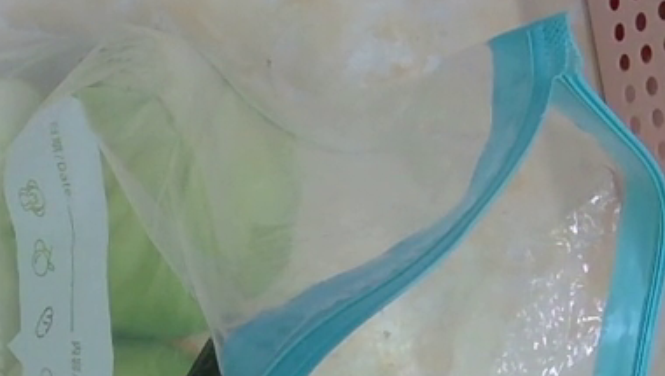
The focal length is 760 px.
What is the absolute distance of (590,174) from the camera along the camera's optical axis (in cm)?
40.4

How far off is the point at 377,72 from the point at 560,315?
153mm

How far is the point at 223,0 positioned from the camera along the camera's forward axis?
35.3 centimetres

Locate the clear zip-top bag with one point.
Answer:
[476, 280]

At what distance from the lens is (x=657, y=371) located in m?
0.398

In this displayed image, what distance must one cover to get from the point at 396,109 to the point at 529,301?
11.7 centimetres

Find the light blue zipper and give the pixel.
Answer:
(424, 256)

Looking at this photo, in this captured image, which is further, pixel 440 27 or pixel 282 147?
pixel 440 27

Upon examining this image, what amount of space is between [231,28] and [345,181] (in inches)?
3.49

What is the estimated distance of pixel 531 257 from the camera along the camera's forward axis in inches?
15.30

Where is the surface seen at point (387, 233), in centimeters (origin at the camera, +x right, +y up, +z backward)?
(2.6, -2.2, -37.0)

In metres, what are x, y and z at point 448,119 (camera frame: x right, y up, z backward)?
(0.056, 0.033, -0.384)

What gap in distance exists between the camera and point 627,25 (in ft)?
1.232

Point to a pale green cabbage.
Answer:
[188, 219]

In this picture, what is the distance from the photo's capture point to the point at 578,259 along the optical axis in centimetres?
39.8

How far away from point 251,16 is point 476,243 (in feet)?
0.506

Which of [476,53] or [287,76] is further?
[476,53]

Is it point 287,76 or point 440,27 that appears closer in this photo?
point 287,76

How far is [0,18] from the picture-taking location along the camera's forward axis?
0.323 metres

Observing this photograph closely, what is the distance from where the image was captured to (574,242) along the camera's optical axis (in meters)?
0.398
